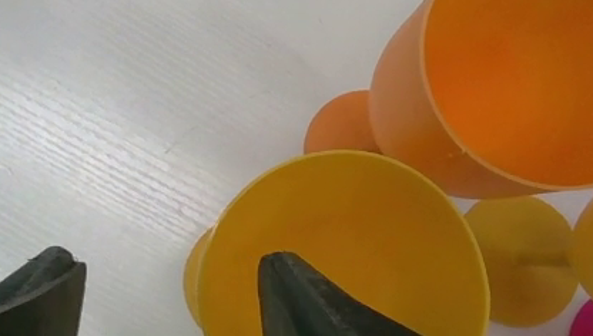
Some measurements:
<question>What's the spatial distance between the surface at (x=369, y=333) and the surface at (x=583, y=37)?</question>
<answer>~185 millimeters</answer>
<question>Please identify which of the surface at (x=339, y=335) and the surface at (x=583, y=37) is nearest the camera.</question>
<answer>the surface at (x=339, y=335)</answer>
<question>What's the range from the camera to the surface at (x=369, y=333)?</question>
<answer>~94 millimeters</answer>
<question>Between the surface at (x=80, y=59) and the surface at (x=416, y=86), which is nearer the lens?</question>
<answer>the surface at (x=416, y=86)</answer>
